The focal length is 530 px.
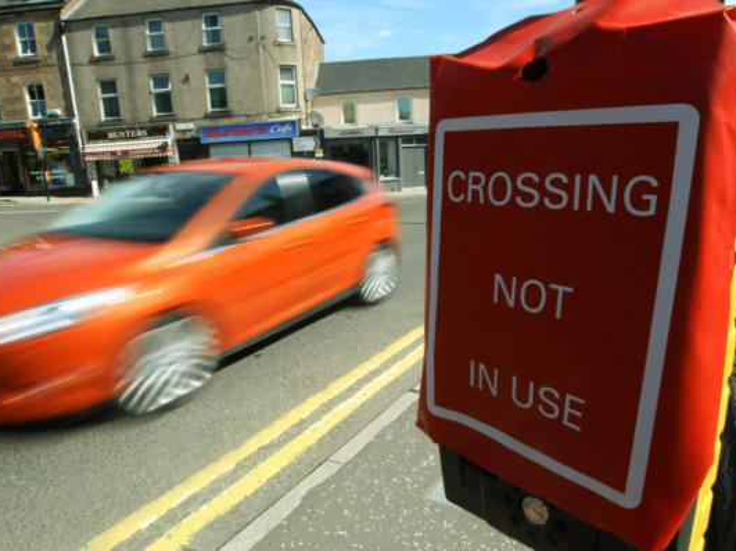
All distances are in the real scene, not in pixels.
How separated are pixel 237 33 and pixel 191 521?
24883 millimetres

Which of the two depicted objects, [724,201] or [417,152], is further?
[417,152]

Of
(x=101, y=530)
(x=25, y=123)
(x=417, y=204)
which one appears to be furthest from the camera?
(x=25, y=123)

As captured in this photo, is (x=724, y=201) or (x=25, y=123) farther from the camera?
(x=25, y=123)

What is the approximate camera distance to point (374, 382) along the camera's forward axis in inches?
151

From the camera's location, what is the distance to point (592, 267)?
3.79ft

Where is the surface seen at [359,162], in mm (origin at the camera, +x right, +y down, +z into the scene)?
(-448, -5673, 26720)

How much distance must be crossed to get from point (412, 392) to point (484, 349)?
90.6 inches

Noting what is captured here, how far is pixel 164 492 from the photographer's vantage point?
261 centimetres

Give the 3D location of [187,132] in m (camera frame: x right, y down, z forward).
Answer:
(-8.52, -6.78, 24.58)

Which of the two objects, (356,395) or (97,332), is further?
(356,395)

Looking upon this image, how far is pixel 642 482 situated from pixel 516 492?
14.9 inches

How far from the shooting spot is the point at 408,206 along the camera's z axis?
17.2 meters

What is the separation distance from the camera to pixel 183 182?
13.9 ft

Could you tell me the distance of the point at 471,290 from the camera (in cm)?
139

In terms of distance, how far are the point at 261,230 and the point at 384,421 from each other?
1.74 m

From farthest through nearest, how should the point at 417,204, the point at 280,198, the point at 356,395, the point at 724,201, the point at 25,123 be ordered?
the point at 25,123
the point at 417,204
the point at 280,198
the point at 356,395
the point at 724,201

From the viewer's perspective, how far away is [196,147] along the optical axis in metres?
24.9

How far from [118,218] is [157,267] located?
104 cm

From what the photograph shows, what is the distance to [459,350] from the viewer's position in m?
1.46

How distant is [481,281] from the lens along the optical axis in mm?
1365

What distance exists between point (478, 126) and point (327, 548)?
5.91 feet

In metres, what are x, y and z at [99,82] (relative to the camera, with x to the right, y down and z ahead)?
(-12.65, -9.10, 24.19)
